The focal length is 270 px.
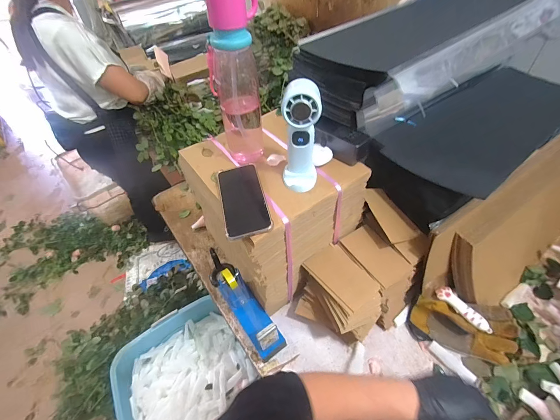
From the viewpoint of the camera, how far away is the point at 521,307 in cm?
62.4

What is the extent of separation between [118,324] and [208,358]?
2.744ft

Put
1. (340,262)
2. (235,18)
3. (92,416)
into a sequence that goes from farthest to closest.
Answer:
(92,416) > (340,262) > (235,18)

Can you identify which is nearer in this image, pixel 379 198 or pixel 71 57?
pixel 379 198

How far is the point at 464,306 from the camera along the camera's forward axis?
1.978ft

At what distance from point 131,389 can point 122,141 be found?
41.01 inches

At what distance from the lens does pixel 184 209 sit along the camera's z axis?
3.005 feet

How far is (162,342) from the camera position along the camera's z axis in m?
1.172

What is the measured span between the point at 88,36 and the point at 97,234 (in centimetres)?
150.2

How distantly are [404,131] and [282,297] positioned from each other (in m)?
0.569

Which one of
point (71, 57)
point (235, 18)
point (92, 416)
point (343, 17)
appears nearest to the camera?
point (235, 18)

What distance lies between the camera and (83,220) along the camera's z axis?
84.80 inches

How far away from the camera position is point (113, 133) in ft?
4.029

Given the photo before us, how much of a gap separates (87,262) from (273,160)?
201.1cm

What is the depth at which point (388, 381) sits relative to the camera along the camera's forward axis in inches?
15.04

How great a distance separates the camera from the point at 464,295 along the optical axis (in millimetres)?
618

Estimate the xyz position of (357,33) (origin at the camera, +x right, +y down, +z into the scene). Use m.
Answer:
(0.307, -0.702, 1.088)

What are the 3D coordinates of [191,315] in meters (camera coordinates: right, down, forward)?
(-0.393, 0.472, 1.221)

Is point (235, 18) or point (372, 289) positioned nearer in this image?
point (235, 18)

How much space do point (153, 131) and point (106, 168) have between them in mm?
464

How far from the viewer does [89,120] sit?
115.1cm

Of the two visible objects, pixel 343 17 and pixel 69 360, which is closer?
pixel 343 17

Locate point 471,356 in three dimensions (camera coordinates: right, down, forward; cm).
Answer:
(39.8, 30.4, 56.8)
